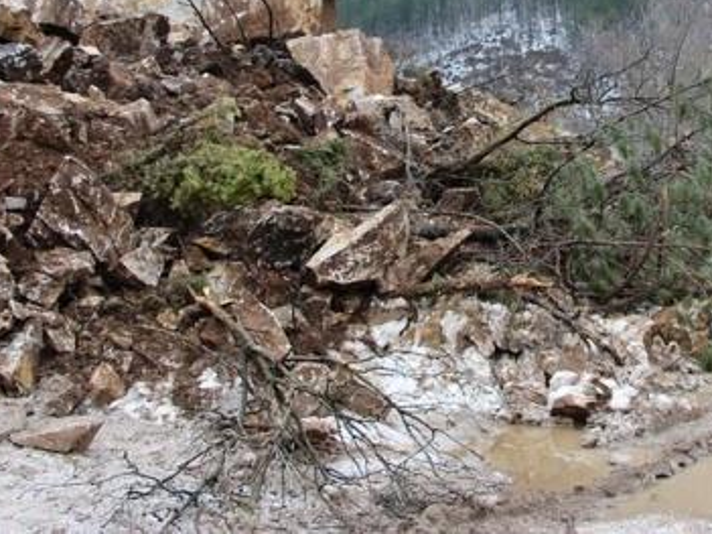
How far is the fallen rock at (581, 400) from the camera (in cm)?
561.7
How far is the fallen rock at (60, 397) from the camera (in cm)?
513.3
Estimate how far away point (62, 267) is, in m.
5.746
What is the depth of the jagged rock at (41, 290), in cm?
559.8
